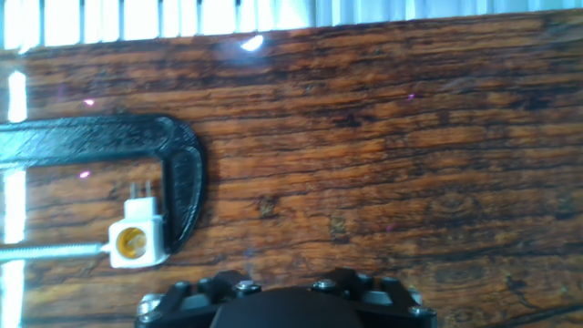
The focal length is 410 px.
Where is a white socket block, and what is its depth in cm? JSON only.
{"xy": [142, 219], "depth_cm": 38.4}
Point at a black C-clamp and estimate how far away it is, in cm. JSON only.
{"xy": [76, 140], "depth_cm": 40.8}
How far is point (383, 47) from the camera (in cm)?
44.3
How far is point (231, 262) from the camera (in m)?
0.425
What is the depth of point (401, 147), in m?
0.441
